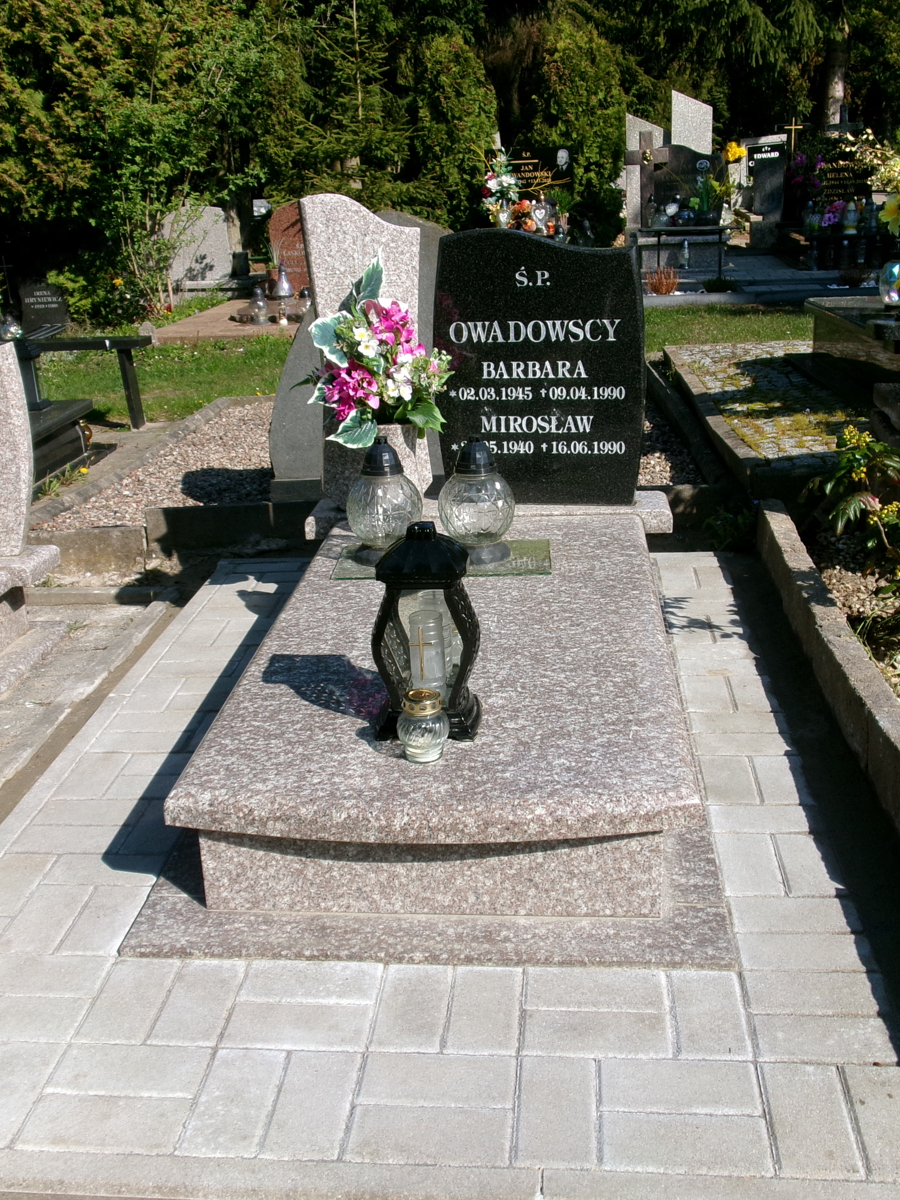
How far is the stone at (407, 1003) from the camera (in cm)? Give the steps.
Edges: (409, 965), (409, 1051)
Physical size ≈ 12.1 cm
Apparent size = 1051 - 965 = 86 px
Focal length ≈ 1290 px
Depth = focal length · physical size / apparent size = 1290 · 12.1 / 86 = 181.5 cm
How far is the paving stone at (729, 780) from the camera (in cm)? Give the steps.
Edges: (699, 756), (757, 803)
Physical size ≈ 14.1 cm
Apparent size = √((757 - 699)² + (803 - 756)²) = 75 px
Depth = focal length · physical size / apparent size = 1290 · 14.1 / 75 = 242.5 cm
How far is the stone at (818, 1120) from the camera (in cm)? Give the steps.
Edges: (801, 1063), (823, 1178)
Physical size ≈ 14.3 cm
Apparent size = √((823 - 801)² + (1178 - 1063)²) = 117 px
Depth = focal length · physical size / apparent size = 1290 · 14.3 / 117 = 157.7 cm
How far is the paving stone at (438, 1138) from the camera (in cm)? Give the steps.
Edges: (350, 1133), (509, 1136)
Physical size ≈ 19.5 cm
Apparent size = √((509 - 350)² + (1136 - 1133)²) = 159 px
Depth = focal length · physical size / apparent size = 1290 · 19.5 / 159 = 158.2 cm
